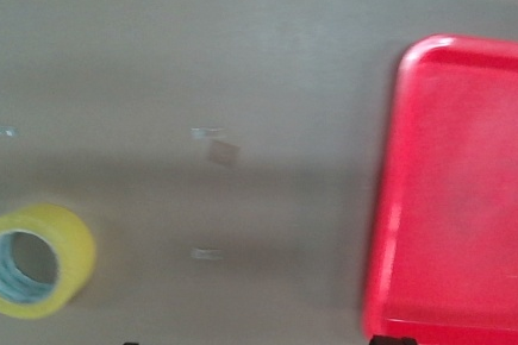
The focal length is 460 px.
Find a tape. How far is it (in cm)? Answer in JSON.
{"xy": [7, 290], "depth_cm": 47.2}
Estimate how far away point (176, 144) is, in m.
0.47
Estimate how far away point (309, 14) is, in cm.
44.6
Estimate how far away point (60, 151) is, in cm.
47.5
